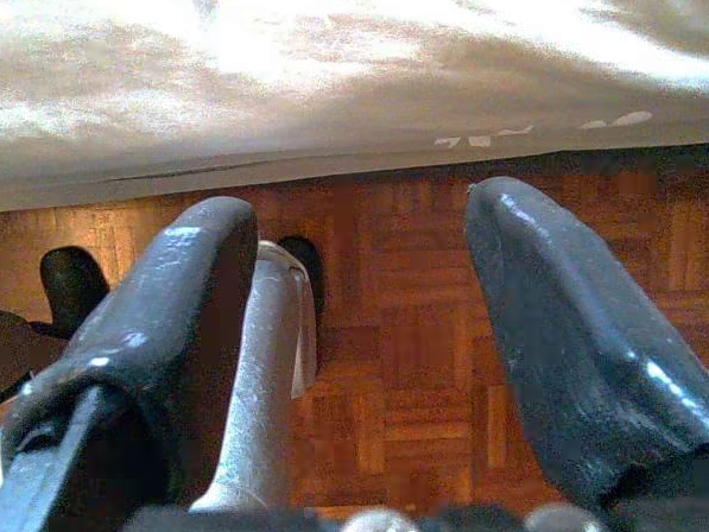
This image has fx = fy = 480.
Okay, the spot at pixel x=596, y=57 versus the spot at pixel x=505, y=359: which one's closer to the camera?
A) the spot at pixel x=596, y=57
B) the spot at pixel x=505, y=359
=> B
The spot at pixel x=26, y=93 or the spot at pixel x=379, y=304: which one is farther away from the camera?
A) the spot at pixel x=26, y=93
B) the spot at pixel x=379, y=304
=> B
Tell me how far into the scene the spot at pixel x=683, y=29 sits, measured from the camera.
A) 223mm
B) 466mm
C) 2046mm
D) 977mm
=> A
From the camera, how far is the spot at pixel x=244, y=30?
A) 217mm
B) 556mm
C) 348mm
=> A
